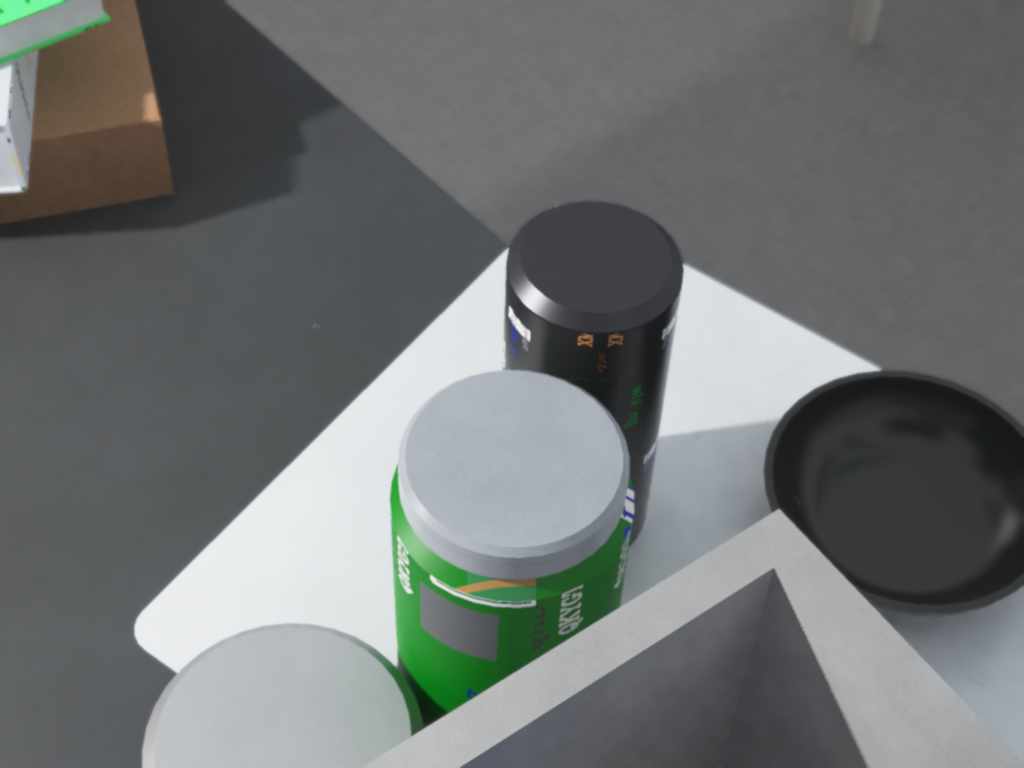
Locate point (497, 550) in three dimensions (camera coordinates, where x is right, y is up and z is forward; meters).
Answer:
(-0.004, -0.045, 0.465)

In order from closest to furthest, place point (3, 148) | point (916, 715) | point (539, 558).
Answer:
point (916, 715)
point (539, 558)
point (3, 148)

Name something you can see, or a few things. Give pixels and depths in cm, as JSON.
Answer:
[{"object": "bowl", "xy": [905, 489], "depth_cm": 62.3}]

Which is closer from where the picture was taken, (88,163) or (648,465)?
(648,465)

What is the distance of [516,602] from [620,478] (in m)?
0.045

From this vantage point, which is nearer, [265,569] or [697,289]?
[265,569]

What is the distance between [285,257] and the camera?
692mm

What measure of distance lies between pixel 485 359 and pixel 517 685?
0.778ft

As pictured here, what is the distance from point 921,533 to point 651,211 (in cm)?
133.7

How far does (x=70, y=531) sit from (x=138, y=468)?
3.4 centimetres

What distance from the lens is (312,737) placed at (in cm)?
52.2

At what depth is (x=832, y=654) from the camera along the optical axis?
458 millimetres

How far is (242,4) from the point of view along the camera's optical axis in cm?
212.7

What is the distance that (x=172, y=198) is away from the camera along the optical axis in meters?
0.710

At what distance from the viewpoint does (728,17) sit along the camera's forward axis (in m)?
2.137

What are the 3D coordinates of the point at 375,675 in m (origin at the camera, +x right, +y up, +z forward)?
(-0.042, -0.090, 0.536)

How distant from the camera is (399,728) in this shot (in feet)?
1.722

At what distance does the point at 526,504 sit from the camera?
0.474m
